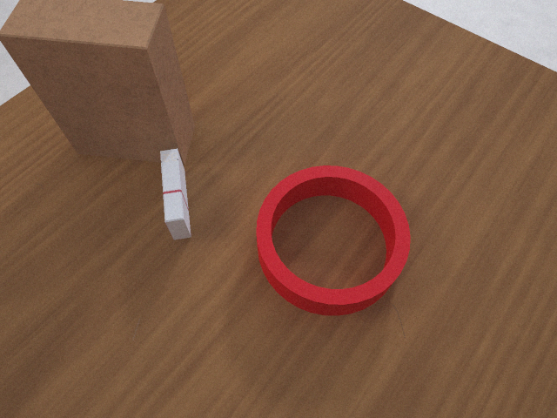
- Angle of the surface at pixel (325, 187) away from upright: 0 degrees
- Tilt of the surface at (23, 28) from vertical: 90 degrees
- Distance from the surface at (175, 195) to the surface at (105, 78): 0.077 metres
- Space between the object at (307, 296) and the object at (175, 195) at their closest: 0.044 metres
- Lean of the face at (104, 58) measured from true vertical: 0 degrees
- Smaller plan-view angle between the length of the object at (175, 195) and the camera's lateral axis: 79 degrees
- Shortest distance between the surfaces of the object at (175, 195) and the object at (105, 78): 0.004 metres
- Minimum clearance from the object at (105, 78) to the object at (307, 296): 0.073 metres
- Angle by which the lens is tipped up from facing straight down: 29 degrees
